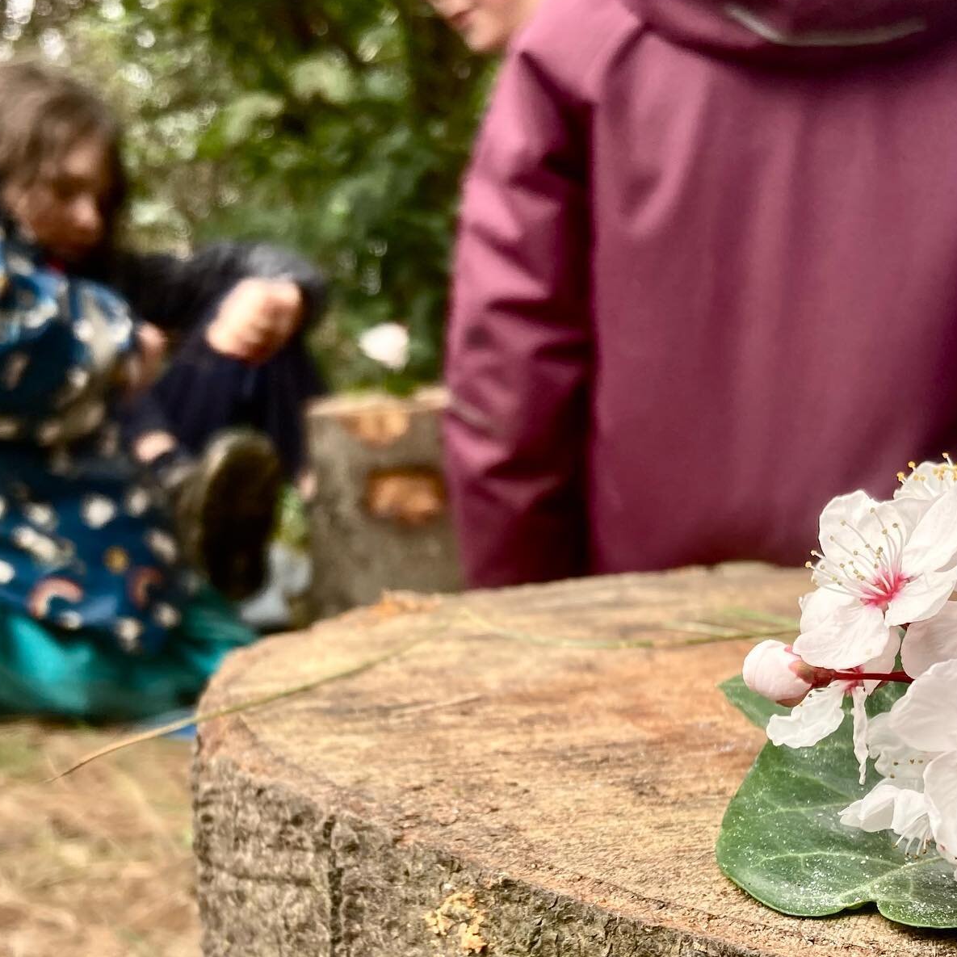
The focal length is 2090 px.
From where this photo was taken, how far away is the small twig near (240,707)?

~46.9 cm.

